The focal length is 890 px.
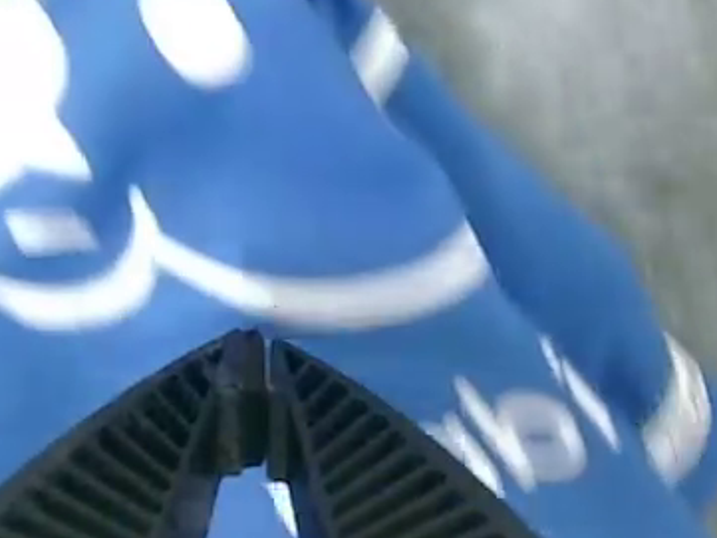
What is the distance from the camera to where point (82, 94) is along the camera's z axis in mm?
132

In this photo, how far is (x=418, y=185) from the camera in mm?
139

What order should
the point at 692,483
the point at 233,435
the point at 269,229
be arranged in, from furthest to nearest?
the point at 692,483 > the point at 269,229 > the point at 233,435

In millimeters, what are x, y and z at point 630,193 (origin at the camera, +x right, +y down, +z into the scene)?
(49, -14, 161)

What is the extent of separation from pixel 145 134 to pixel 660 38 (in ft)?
0.292

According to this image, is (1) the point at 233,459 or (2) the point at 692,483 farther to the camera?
(2) the point at 692,483

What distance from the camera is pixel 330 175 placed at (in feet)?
0.453

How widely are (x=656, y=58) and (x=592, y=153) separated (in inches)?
0.77

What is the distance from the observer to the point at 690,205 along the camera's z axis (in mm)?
163

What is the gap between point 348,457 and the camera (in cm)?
10.5

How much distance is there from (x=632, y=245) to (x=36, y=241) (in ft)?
0.338

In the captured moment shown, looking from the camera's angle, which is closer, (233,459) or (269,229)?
(233,459)

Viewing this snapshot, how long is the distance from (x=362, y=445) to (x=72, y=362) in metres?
0.057

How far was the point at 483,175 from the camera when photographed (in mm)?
151

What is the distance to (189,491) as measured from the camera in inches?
4.10

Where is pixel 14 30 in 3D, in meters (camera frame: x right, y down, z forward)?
(-0.052, -0.036, 0.132)

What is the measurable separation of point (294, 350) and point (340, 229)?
0.93 inches

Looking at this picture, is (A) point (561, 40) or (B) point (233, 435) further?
(A) point (561, 40)

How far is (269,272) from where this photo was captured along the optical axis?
0.142 m

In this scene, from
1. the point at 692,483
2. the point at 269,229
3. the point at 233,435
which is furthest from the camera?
the point at 692,483

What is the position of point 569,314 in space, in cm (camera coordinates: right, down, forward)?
(3.6, 0.8, 15.5)

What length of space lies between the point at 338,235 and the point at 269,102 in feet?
0.077

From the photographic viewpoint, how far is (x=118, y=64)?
0.131 metres
